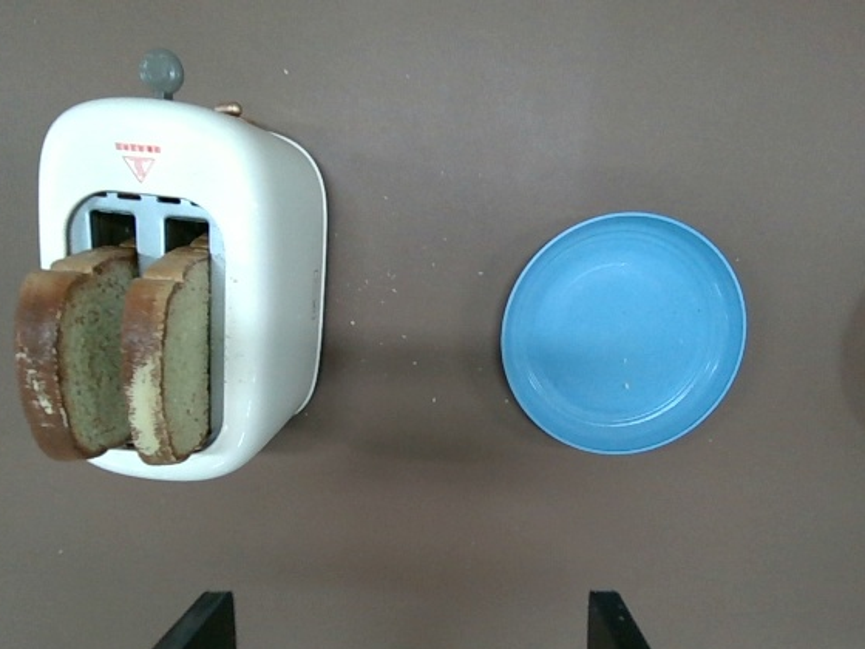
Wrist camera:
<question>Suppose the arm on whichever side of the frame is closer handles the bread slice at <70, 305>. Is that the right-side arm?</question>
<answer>no</answer>
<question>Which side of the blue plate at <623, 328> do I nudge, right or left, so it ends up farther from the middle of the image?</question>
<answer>left</answer>
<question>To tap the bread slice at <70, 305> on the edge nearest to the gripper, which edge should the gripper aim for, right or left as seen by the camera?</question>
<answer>right</answer>
